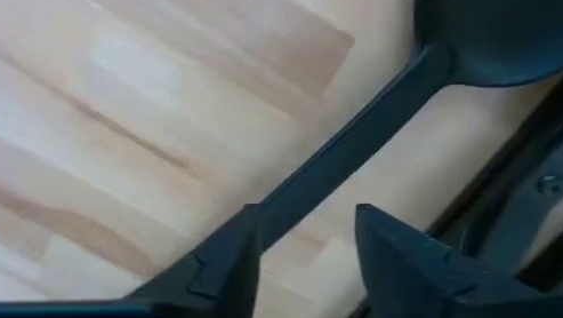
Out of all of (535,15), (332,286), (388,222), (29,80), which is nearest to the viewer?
(388,222)

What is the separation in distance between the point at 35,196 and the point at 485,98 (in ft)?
0.781

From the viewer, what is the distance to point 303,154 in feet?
0.592

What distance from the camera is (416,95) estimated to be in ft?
0.497

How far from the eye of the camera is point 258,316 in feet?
0.739

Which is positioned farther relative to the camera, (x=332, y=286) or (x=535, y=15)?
(x=332, y=286)

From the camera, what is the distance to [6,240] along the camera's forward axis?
226 mm

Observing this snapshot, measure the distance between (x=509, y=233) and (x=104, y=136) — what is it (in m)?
0.194

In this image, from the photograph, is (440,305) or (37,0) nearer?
(440,305)

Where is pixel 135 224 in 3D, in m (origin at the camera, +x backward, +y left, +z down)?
(-0.209, 0.082, 0.037)

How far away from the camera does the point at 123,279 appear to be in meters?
0.227

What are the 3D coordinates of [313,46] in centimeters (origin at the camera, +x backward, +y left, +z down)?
(-16.0, -1.4, -4.8)

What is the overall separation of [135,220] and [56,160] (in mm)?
52

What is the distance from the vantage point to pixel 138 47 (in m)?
0.169

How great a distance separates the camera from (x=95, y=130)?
18.8 cm

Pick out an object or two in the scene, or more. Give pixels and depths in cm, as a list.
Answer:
- black ladle (511,14): 13.1 cm

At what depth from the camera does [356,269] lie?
0.669ft
